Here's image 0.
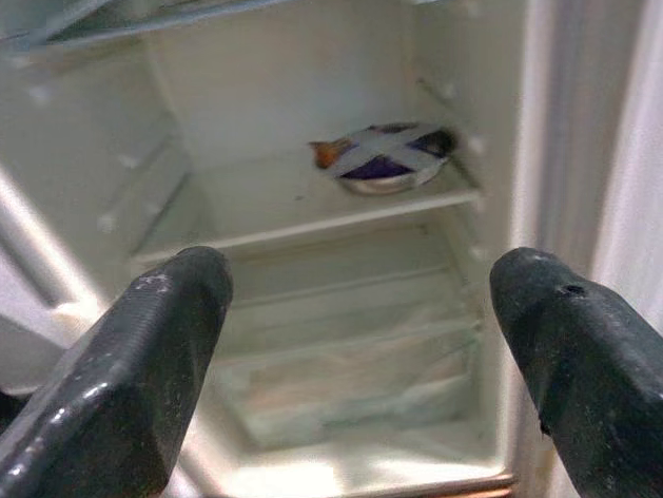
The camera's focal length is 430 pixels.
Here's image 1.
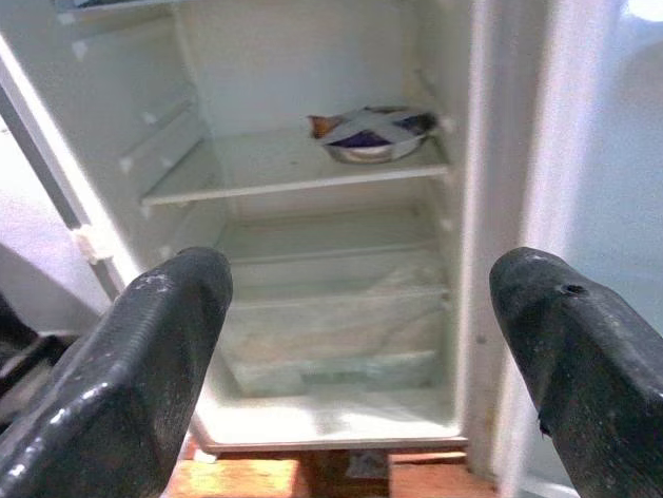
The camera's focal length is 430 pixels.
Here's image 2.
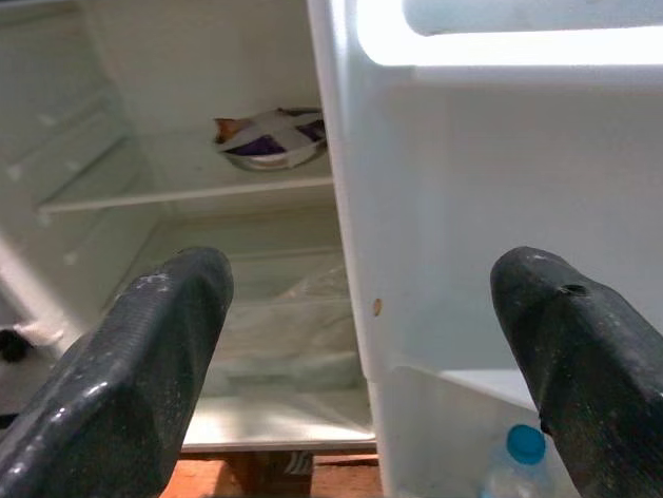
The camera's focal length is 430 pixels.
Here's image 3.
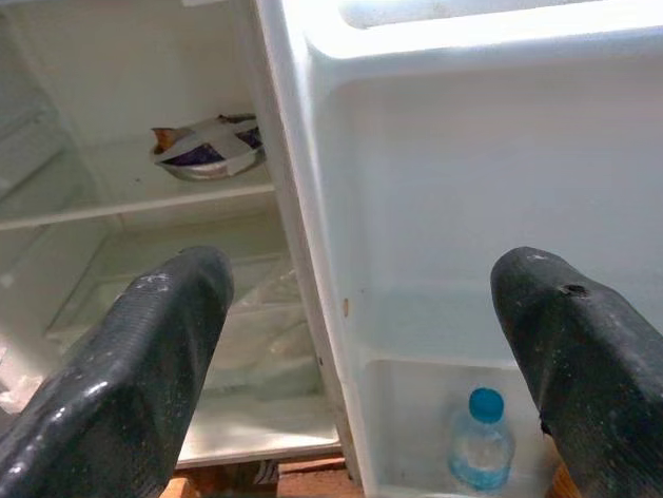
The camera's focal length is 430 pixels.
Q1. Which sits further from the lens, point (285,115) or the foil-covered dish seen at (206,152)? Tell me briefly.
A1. The foil-covered dish seen at (206,152) is deeper.

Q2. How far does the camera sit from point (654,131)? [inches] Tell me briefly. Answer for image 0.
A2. The camera is 8.8 in from point (654,131).

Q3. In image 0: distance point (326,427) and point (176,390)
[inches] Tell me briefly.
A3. Estimated: 24.9 in.

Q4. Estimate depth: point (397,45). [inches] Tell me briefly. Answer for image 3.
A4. Close to 6.8 in.

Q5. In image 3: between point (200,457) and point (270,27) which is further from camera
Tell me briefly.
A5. Point (200,457) is more distant.

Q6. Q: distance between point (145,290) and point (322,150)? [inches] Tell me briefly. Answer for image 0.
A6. 17.8 in or so.

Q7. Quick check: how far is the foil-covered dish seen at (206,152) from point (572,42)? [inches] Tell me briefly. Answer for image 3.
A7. Around 16.1 in, point to point.

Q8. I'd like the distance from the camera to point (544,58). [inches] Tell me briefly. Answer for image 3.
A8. 6.4 in, roughly.

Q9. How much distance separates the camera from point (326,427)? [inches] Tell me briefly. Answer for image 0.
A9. Looks like 25.7 in.

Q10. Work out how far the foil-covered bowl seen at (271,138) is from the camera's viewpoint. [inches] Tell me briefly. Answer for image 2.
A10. Roughly 20.1 in.

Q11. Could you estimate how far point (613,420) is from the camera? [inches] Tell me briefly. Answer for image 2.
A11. The camera is 2.4 in from point (613,420).

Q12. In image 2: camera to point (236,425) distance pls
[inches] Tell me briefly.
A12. 27.3 in.

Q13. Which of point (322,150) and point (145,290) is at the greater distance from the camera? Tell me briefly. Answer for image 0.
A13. Point (322,150).

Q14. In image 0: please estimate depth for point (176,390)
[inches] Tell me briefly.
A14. Roughly 2.8 in from the viewpoint.

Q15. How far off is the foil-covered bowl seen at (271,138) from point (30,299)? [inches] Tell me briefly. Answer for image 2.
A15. Somewhere around 13.5 in.

